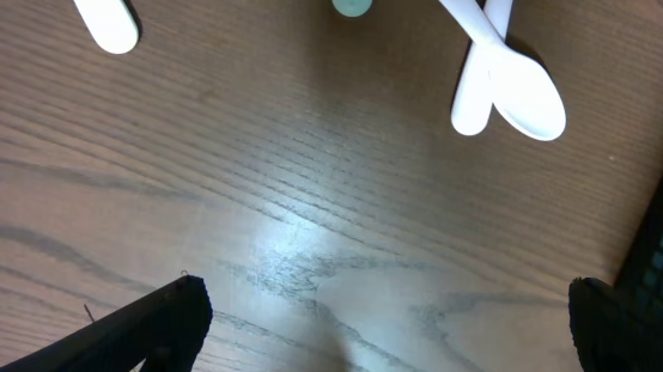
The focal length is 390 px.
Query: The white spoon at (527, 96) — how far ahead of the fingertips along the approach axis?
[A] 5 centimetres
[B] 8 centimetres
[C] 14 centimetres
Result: [C]
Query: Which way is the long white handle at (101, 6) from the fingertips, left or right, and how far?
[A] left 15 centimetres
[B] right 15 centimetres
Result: [A]
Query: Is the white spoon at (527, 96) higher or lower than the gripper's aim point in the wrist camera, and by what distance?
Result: Up 1 centimetre
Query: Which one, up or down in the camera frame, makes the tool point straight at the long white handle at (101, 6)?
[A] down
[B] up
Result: [B]
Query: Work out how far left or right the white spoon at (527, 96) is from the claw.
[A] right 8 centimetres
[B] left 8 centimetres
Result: [A]
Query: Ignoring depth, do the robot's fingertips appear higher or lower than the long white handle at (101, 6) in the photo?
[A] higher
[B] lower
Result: [B]
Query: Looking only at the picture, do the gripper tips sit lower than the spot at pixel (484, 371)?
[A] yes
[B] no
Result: [B]
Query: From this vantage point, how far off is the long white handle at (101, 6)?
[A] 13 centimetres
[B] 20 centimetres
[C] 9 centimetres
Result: [B]
